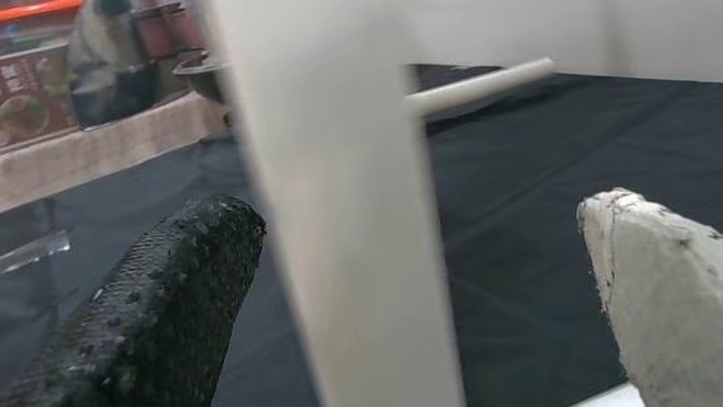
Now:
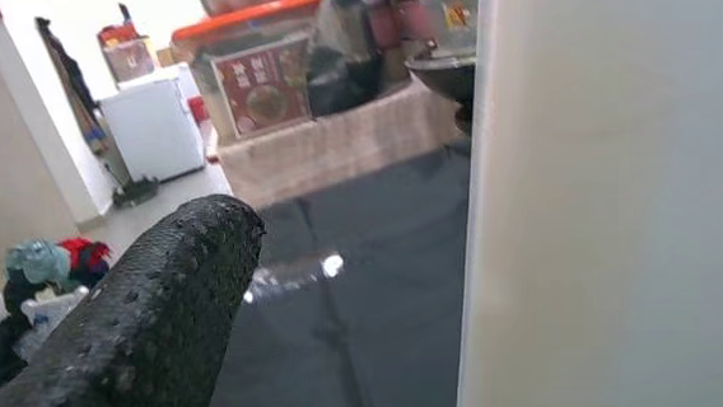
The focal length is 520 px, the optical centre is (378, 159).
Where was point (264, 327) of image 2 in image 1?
out of view
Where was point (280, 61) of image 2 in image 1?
[37, 69]
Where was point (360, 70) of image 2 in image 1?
[133, 80]
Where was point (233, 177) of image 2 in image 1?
out of view
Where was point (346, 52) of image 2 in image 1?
[114, 61]
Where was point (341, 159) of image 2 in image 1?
[116, 167]
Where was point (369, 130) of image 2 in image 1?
[146, 137]
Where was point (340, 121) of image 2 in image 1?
[112, 130]
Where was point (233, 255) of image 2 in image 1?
on the gripper
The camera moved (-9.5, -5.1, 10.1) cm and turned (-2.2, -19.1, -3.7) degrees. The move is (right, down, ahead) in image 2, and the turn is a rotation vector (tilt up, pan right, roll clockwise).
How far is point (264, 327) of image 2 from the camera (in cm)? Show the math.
Same point in image 1: out of view, so can't triangulate
Depth by eye: about 44.5 cm
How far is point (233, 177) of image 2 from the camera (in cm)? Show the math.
Same point in image 1: out of view, so can't triangulate
Depth by eye: about 116.7 cm
